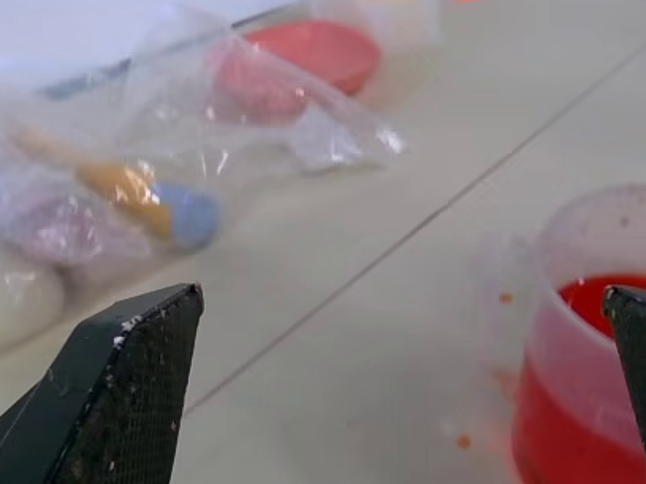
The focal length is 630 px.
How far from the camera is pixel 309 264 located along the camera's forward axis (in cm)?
36.5

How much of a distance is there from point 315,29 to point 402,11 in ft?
0.26

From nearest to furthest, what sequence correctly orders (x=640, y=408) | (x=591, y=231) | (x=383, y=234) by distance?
1. (x=640, y=408)
2. (x=591, y=231)
3. (x=383, y=234)

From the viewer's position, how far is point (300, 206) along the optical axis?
0.41m

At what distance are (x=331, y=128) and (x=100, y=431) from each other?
0.38m

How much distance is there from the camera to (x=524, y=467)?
0.24m

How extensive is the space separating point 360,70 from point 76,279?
0.940ft

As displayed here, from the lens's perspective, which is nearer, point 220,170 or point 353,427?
point 353,427

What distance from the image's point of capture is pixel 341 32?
0.56 meters

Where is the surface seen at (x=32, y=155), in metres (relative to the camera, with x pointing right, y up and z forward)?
(-0.168, 0.050, 0.367)

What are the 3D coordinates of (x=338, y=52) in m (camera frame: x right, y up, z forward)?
(0.013, 0.163, 0.539)

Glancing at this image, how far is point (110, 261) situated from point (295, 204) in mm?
125

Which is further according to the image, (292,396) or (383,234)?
(383,234)

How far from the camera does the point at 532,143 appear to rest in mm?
451

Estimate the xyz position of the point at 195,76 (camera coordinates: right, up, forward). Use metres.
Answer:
(-0.093, 0.122, 0.464)

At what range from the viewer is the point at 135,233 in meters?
0.35

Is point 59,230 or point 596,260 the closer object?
point 596,260

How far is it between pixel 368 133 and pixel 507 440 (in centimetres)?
23.4

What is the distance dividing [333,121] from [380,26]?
169 mm

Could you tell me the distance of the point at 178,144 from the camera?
0.41m

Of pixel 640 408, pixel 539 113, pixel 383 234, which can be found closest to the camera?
pixel 640 408

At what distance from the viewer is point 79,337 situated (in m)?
0.07

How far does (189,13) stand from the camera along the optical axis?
50.2cm
